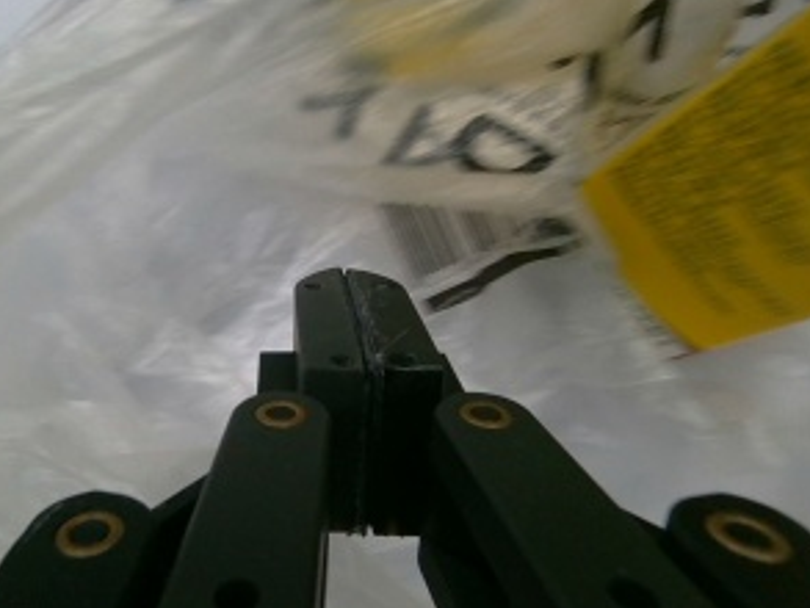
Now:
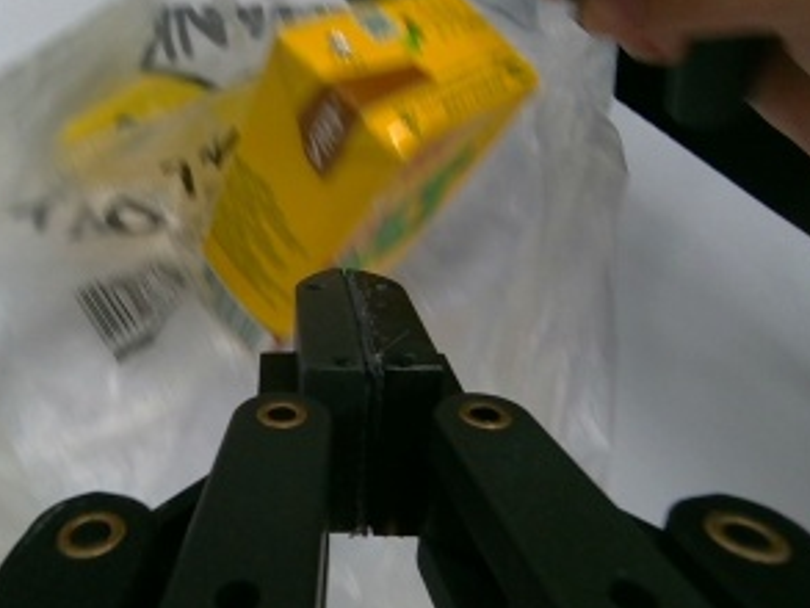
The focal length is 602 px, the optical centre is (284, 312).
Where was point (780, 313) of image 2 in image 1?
out of view
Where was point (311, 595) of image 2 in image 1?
on the gripper
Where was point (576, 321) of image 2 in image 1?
out of view
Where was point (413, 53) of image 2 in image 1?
out of view
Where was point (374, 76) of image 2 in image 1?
out of view
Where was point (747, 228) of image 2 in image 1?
out of view
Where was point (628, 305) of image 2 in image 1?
out of view
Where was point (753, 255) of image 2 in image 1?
out of view
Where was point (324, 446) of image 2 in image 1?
on the gripper
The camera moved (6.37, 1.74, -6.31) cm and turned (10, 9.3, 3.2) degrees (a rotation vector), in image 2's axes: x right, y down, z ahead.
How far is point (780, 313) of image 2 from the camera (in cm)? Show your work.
Match in image 1: out of view, so can't triangulate
Depth by eye ≈ 30.3 cm
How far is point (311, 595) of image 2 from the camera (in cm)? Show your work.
Match in image 1: it moves with the camera, so can't triangulate
Depth by eye ≈ 4.9 cm
